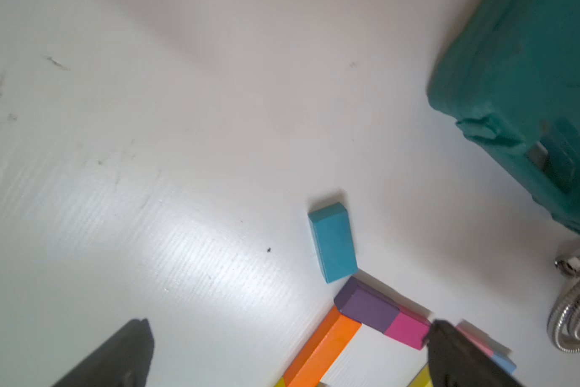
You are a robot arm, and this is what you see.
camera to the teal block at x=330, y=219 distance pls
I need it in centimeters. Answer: I'd estimate 21.9 cm.
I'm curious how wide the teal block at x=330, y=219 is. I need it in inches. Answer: Something like 1.2 in.
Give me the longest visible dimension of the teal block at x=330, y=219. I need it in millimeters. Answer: Estimated 61 mm.
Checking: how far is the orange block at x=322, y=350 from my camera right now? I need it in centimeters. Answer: Close to 26.2 cm.
